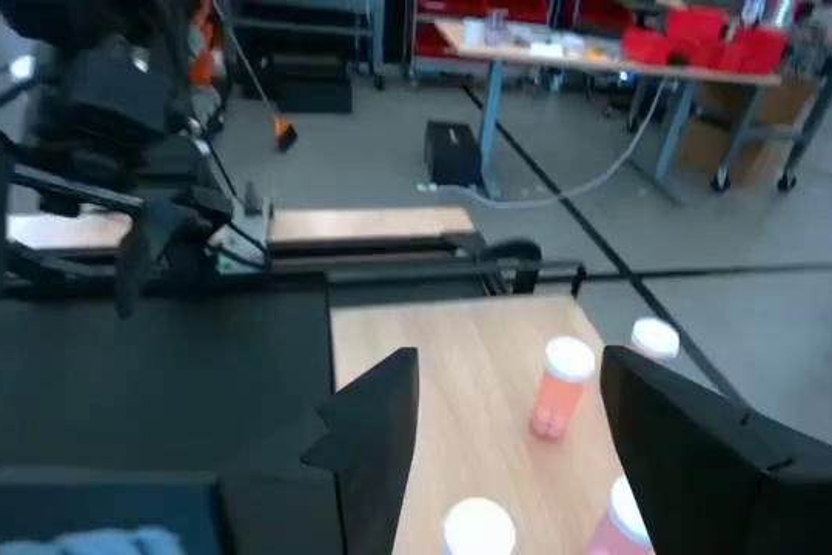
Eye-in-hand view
<question>Suppose the photo is turned upside down. Does the pink bottle at 570,359 end up nearer the bottom than the white cap at 478,524?
A) yes B) no</question>
<answer>A</answer>
<question>Which way should the gripper move sideways to bump into the pink bottle at 570,359, right or left, from the camera's view?
A) left B) right</question>
<answer>B</answer>
